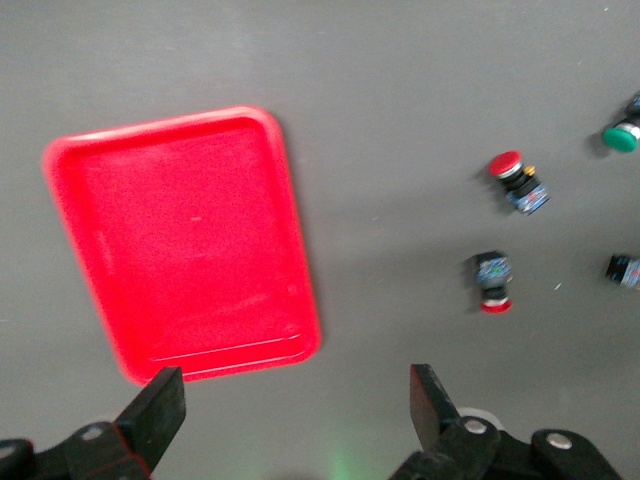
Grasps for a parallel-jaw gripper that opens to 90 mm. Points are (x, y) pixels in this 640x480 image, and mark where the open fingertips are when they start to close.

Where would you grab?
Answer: [[495, 197], [537, 163]]

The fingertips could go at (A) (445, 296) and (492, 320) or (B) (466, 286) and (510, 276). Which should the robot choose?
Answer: B

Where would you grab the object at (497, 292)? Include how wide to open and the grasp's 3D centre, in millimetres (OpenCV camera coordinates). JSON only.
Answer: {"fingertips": [[464, 266], [513, 290]], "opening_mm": 82, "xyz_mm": [222, 46, 518]}

